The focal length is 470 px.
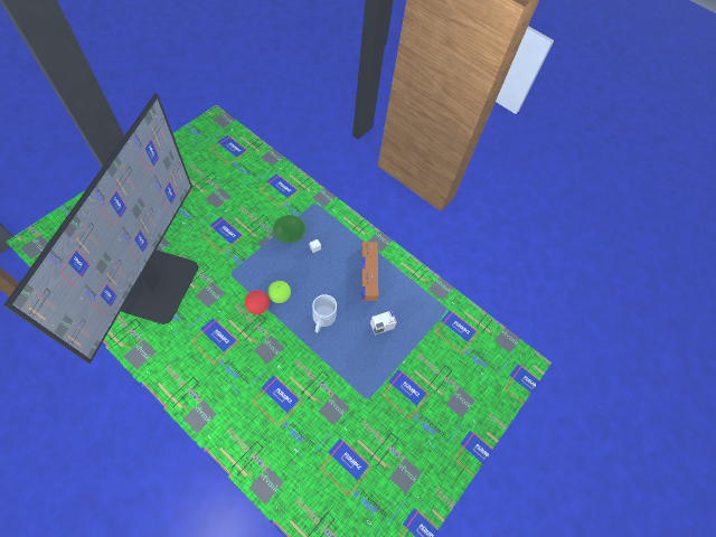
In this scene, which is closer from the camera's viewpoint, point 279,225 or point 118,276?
point 118,276

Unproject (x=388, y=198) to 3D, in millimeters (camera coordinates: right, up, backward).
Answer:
(184, 418, -2816)

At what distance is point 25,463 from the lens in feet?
6.600

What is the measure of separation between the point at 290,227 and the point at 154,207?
0.439 metres

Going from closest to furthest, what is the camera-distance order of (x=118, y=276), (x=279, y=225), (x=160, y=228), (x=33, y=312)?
(x=33, y=312)
(x=118, y=276)
(x=160, y=228)
(x=279, y=225)

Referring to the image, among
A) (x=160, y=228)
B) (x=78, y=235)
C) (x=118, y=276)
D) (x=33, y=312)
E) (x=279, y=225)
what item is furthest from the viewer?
(x=279, y=225)

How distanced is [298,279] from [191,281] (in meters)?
0.325

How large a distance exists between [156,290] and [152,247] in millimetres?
162

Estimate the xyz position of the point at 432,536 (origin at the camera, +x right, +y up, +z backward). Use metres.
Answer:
(0.187, -0.673, -1.183)

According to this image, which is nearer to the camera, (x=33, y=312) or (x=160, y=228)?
(x=33, y=312)

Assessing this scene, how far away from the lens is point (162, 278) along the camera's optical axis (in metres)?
1.442

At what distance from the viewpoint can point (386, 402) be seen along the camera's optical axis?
1330mm

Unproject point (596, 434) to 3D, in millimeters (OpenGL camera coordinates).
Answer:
(1146, -797, -2260)

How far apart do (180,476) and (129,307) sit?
1019mm

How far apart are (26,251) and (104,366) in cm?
94.1

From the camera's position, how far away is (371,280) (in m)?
1.464

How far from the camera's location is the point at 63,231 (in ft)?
3.123

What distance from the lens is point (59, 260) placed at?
966 mm

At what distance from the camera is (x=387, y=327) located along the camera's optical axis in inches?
54.97

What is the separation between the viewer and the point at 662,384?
240.5cm

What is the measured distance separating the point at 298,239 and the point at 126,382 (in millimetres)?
1282

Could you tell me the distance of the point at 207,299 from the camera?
1.432m

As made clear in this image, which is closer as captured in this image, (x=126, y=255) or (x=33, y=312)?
(x=33, y=312)
